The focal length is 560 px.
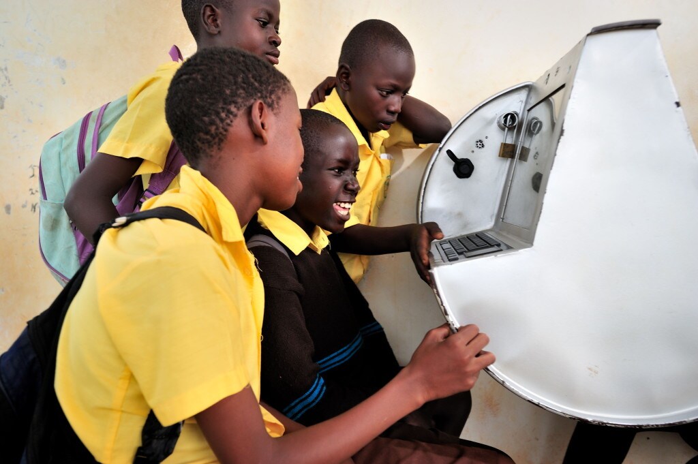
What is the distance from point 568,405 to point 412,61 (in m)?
0.91

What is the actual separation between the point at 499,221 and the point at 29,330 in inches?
36.6

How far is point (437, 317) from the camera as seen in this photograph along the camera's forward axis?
1.61m

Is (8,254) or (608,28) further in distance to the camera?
(8,254)

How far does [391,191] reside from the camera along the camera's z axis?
166 cm

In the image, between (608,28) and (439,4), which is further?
(439,4)

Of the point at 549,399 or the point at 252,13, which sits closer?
the point at 549,399

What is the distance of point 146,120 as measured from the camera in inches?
40.8

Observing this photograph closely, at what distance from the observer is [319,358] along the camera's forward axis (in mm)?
1009

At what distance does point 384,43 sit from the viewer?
4.64 feet

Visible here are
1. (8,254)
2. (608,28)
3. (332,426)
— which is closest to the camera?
(332,426)

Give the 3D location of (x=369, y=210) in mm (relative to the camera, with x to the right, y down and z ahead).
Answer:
(55, -56, 1484)

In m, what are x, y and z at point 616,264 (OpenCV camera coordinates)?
(0.41, 0.05, 0.86)

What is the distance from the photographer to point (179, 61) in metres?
1.21

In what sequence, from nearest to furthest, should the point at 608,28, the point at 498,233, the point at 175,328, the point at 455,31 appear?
the point at 175,328 < the point at 608,28 < the point at 498,233 < the point at 455,31

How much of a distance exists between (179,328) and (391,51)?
1.05 metres

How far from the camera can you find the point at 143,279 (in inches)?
22.5

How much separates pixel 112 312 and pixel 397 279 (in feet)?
3.74

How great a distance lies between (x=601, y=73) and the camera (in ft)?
2.93

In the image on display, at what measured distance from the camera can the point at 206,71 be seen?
2.49 ft

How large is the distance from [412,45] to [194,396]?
4.32 feet

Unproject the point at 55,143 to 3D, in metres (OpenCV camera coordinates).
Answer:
(-0.63, -0.19, 1.19)

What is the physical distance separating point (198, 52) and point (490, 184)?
0.77 metres
